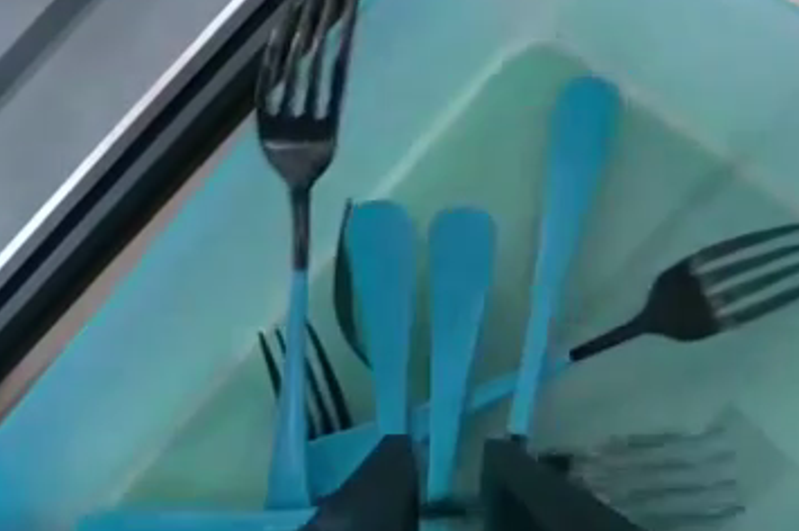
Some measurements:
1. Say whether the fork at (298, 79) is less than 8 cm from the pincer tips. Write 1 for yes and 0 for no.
0
